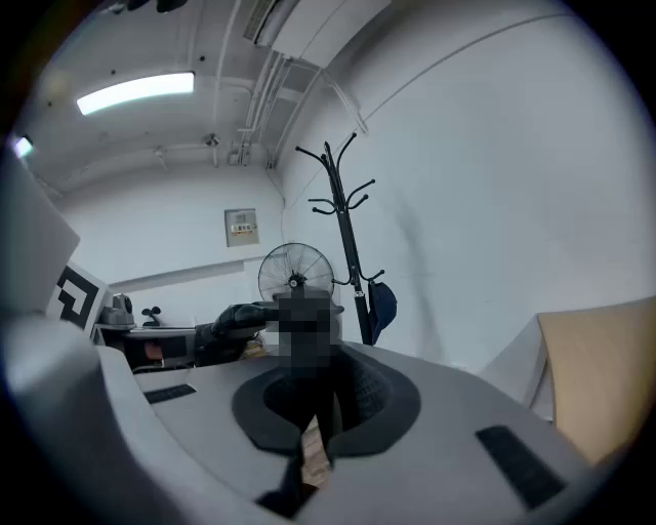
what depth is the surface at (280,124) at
About 70.0 in
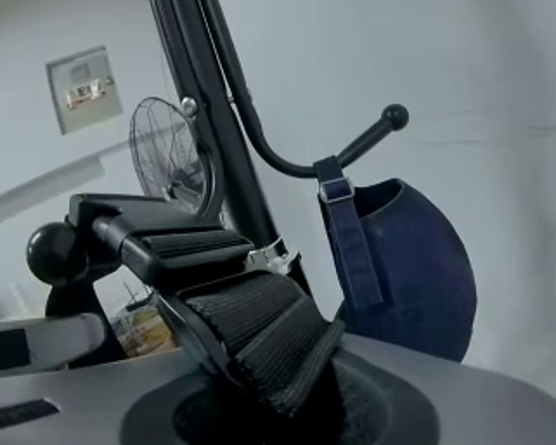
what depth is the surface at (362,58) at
About 19.4 in
